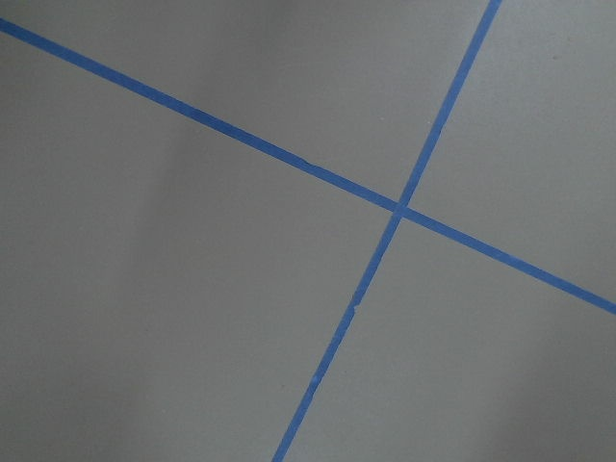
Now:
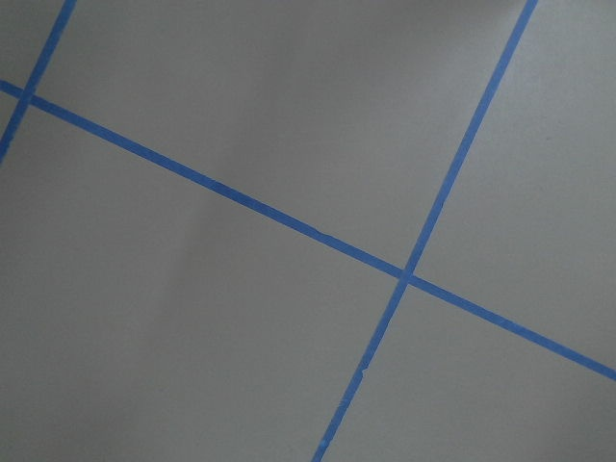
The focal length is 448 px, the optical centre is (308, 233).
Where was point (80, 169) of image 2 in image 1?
[46, 97]
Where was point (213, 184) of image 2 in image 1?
[191, 111]
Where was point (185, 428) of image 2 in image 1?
[173, 367]
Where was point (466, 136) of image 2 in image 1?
[466, 55]
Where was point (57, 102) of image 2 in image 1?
[15, 21]
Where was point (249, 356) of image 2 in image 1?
[237, 294]
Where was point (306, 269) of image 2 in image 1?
[295, 202]
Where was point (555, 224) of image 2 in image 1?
[559, 152]
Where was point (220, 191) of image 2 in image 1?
[200, 119]
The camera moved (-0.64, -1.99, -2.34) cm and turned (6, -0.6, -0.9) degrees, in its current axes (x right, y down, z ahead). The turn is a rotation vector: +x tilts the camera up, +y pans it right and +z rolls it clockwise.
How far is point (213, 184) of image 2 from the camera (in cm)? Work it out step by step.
Match in image 1: (191, 111)
Lens distortion: small
Corrected for the turn = (191, 111) rotated by (-6, 0.6, 0.9) degrees = (200, 159)
Shift in y = 159 - 184 = -25 px
Pixels from centre = 159 - 233 = -74 px
Depth = (focal length × move down - pixels from centre × move ahead) / shift = (448 × (-1.99) - (-74) × (-2.34)) / (-25) = (-891.52 - 173.16) / (-25) = -1064.68 / (-25) = 42.6 cm
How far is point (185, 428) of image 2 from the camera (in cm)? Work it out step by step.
Match in image 1: (173, 367)
Lens distortion: small
Corrected for the turn = (173, 367) rotated by (-6, 0.6, 0.9) degrees = (171, 417)
Shift in x = 171 - 185 = -14 px
Pixels from centre = 171 - 308 = -137 px
Depth = (focal length × move right - pixels from centre × move ahead) / shift = (448 × (-0.64) - (-137) × (-2.34)) / (-14) = (-286.72 - 320.58) / (-14) = -607.3 / (-14) = 43.4 cm
